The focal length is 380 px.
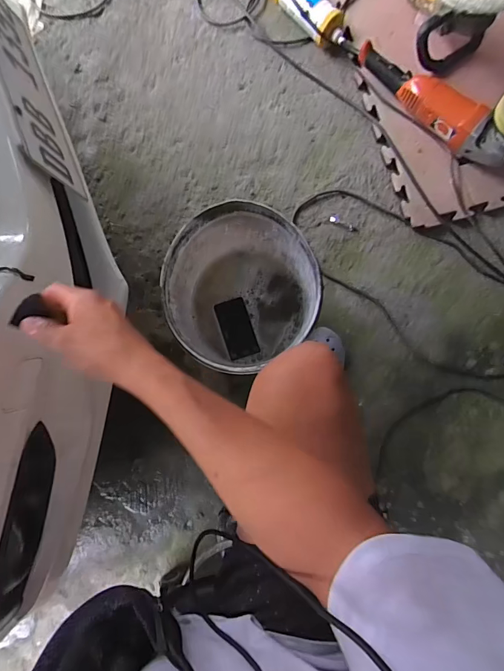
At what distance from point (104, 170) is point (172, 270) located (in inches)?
22.01

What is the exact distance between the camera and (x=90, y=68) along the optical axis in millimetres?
1113

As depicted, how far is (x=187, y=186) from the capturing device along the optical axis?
106.4 centimetres

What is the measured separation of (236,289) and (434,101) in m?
0.658

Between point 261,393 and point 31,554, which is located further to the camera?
point 31,554

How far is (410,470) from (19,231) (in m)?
0.984

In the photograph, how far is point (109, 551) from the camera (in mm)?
951

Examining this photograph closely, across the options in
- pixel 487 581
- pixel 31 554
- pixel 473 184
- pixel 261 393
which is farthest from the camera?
pixel 473 184

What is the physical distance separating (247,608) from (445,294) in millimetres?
873

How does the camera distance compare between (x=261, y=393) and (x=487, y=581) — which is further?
(x=261, y=393)

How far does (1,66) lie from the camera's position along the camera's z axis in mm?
565

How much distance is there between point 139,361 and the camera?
0.344 meters

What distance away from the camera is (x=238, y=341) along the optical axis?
2.823 feet

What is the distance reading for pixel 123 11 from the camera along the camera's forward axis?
1134 mm

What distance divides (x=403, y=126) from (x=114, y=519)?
125.3 cm

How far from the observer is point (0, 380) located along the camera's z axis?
43.8 cm

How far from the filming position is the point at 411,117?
3.202 feet

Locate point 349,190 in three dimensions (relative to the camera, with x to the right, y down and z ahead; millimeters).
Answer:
(260, -386, 1031)

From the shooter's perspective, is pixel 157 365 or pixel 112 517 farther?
pixel 112 517

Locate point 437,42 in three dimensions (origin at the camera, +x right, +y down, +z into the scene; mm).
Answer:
(457, -719, 967)

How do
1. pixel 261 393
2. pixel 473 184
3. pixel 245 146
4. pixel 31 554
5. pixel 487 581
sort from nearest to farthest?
pixel 487 581 < pixel 261 393 < pixel 31 554 < pixel 473 184 < pixel 245 146

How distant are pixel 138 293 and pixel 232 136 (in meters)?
0.500

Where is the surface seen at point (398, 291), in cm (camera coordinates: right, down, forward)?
(37.6, -11.1, 98.4)
